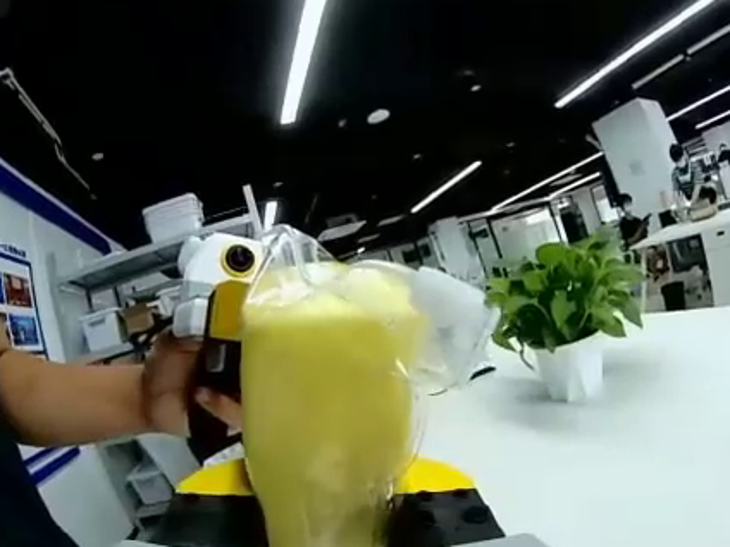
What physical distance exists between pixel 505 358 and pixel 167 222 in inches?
85.99

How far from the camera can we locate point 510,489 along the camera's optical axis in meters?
0.434

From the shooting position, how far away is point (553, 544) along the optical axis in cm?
28.5

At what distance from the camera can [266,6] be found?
1683 millimetres

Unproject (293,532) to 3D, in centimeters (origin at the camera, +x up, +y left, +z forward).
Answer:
(-6.7, 1.7, 7.5)

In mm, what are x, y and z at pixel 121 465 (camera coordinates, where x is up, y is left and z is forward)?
(-1326, 1671, 1838)

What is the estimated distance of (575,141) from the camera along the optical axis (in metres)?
4.867

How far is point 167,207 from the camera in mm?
2214

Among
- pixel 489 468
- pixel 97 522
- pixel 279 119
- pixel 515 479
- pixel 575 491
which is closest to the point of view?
pixel 575 491

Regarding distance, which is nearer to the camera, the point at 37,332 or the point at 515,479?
the point at 515,479

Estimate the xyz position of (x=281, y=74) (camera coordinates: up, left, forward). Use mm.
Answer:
(1498, 580, 2368)

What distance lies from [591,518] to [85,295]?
125.07 inches

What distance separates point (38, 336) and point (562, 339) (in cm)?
245.6

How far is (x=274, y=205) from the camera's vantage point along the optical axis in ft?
14.888

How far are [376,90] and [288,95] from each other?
867 millimetres

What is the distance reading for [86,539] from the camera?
3.606 feet

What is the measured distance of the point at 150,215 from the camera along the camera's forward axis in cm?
214.7

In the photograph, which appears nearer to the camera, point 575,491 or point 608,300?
point 575,491

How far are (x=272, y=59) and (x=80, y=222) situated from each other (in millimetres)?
2152

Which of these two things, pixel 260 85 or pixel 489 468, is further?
pixel 260 85

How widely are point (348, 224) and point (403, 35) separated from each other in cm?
378.0

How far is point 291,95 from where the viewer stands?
8.063 feet

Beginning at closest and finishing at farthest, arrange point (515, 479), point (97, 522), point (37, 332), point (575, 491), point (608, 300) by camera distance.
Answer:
1. point (575, 491)
2. point (515, 479)
3. point (608, 300)
4. point (97, 522)
5. point (37, 332)
